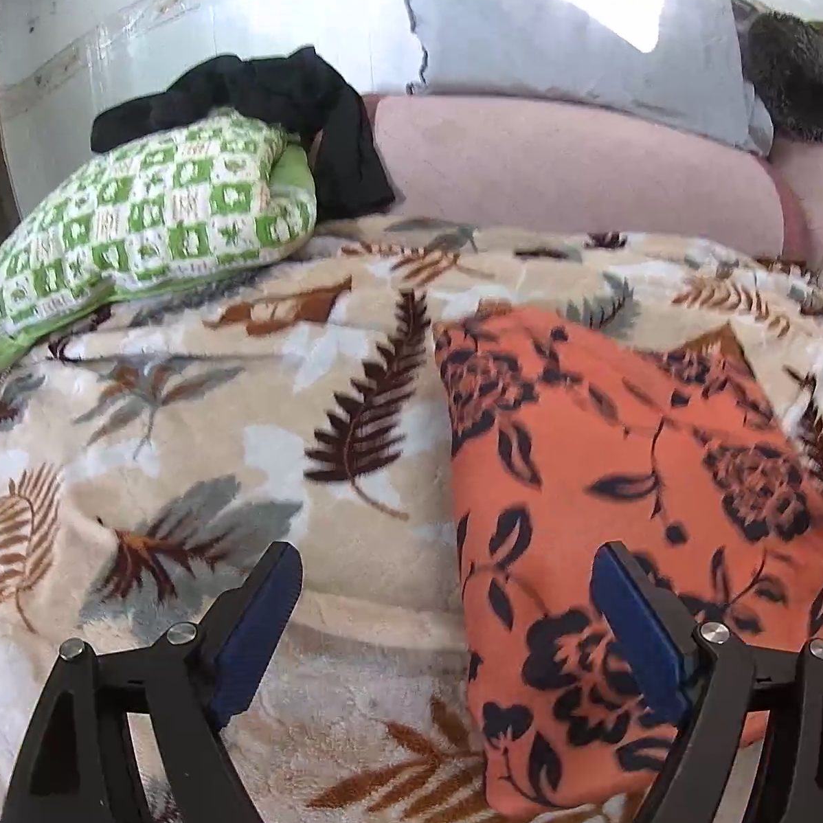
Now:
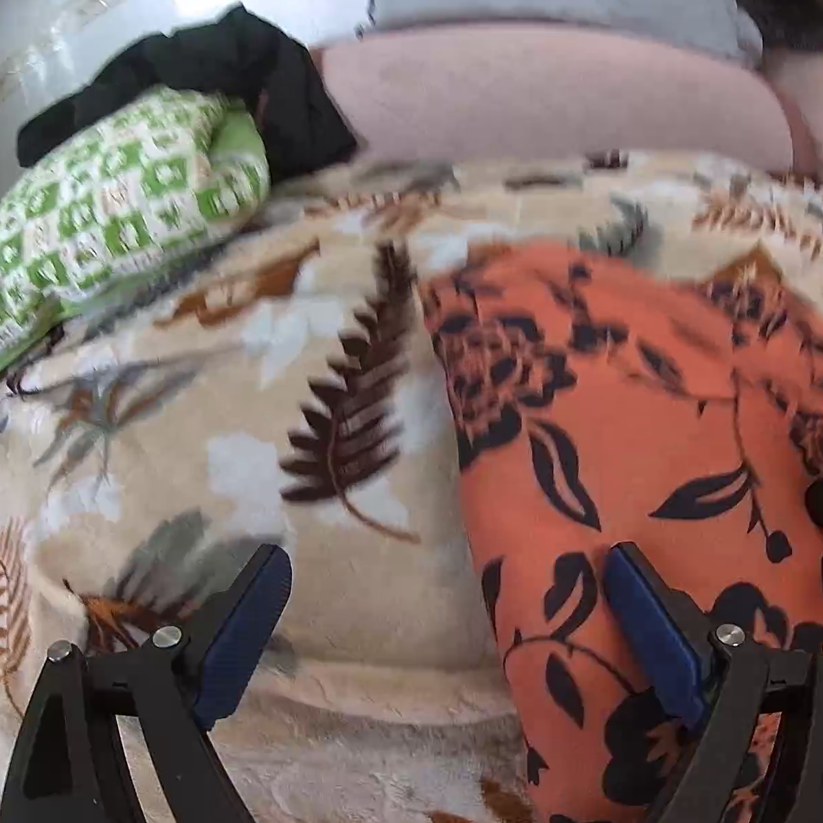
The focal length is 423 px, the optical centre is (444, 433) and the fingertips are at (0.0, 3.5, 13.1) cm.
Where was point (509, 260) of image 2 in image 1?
[507, 318]
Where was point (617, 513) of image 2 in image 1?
[554, 487]
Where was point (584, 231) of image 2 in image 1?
[572, 301]
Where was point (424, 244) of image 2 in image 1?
[440, 297]
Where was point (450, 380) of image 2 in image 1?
[451, 395]
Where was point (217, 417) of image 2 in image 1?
[254, 410]
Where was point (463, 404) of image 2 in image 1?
[458, 411]
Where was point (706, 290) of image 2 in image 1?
[662, 358]
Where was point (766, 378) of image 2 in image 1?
[697, 425]
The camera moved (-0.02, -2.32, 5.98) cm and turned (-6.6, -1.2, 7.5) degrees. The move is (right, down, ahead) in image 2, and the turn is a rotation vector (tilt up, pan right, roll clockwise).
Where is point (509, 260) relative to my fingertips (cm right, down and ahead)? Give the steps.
Match in image 1: (507, 318)
Lens distortion: too large to triangulate
Depth ~ 18.8 cm
Right of the camera ~ 3.1 cm
Down from the camera ~ -8.2 cm
Offset = (right, down, depth) - fingertips = (3.1, -8.2, 18.8) - (0.0, 3.5, 13.1) = (3.1, -11.7, 5.7) cm
Would the fingertips close on that exact spot? no
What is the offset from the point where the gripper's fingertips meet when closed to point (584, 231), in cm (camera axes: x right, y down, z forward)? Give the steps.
Match in image 1: (572, 301)
Lens distortion: too large to triangulate
Depth ~ 28.6 cm
Right of the camera ~ 10.8 cm
Down from the camera ~ -15.6 cm
Offset = (right, down, depth) - fingertips = (10.8, -15.6, 28.6) - (0.0, 3.5, 13.1) = (10.8, -19.1, 15.5) cm
Would the fingertips close on that exact spot? no
